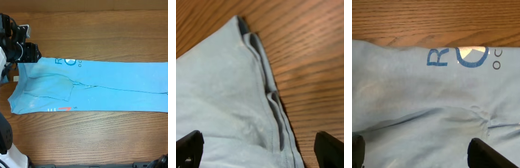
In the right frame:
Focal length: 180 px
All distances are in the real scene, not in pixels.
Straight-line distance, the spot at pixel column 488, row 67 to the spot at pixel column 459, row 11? 9.6 centimetres
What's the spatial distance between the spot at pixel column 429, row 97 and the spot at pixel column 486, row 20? 14.9 centimetres
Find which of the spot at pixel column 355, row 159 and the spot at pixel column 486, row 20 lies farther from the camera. The spot at pixel column 486, row 20
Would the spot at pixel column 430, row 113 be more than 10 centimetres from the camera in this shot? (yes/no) Yes
